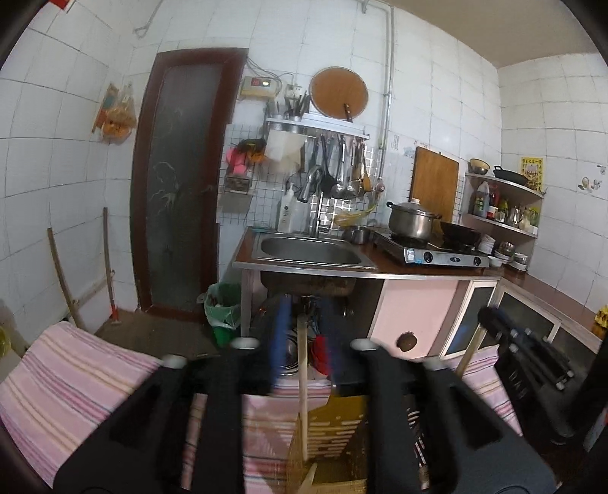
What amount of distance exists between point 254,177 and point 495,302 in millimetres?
1702

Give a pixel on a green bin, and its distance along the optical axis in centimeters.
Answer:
[224, 308], 108.0 centimeters

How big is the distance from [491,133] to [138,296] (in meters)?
3.268

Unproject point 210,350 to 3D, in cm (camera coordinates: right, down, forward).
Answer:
(-57.8, 67.5, 126.1)

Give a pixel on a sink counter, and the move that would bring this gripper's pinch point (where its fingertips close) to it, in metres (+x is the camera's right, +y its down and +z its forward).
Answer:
(312, 251), offset (0.038, 0.008, 0.957)

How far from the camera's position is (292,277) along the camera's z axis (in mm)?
954

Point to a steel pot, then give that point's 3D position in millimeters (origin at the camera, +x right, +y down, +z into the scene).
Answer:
(412, 222), at (548, -96, 1093)

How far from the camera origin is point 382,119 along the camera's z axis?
4.311 ft

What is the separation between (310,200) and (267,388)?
130.3 centimetres

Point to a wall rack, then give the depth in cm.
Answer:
(336, 128), 123.9 cm

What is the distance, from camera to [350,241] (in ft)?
4.457

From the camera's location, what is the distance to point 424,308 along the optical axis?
110.5 cm

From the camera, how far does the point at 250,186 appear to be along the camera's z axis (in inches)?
48.04

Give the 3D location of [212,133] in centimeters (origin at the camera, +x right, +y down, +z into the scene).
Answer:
(-54.2, -64.1, 121.3)

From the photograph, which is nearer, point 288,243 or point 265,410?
point 265,410

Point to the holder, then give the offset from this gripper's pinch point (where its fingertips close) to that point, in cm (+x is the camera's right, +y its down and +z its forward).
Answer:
[334,433], offset (3.1, 15.5, 4.3)

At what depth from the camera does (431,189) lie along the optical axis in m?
1.473

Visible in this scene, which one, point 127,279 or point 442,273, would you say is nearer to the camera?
point 442,273

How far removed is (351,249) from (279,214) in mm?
452

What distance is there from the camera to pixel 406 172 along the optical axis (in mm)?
1431

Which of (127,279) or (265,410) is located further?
(127,279)

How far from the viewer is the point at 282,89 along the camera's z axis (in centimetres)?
116.7
